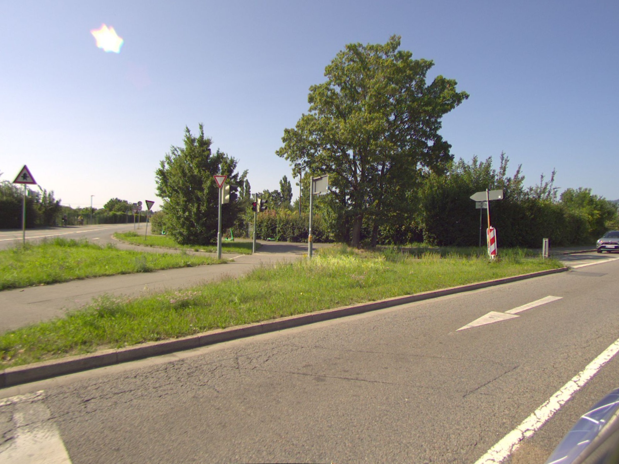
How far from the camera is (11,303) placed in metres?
6.58

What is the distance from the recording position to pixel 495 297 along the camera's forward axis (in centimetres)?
885

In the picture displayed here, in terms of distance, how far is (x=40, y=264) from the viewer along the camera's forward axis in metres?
10.3

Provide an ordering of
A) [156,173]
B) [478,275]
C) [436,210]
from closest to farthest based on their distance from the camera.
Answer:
[478,275]
[156,173]
[436,210]

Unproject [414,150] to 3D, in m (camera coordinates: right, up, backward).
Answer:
(7.79, 5.89, -29.26)

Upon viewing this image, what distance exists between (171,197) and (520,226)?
25476mm

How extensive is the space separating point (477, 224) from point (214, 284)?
2522 cm

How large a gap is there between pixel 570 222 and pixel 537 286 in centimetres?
3116

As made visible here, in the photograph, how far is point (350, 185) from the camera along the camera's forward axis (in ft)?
70.7

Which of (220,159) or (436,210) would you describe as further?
(436,210)

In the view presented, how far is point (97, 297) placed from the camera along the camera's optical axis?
7330 millimetres

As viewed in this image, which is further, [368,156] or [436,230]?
[436,230]

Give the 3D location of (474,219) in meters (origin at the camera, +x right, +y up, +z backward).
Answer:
(12.18, 0.90, -29.39)

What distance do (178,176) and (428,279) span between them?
1734cm

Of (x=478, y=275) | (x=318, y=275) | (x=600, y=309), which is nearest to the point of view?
(x=600, y=309)

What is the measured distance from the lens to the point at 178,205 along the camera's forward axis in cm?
2466

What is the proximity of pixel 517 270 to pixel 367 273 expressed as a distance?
675cm

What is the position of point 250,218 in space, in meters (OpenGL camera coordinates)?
(-6.02, 1.34, -38.31)

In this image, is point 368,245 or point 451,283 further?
point 368,245

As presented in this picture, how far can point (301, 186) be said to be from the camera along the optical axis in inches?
885

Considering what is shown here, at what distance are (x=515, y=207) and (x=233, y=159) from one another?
20.7m

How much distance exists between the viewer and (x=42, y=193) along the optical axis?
1970 inches

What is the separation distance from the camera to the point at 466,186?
28933 mm
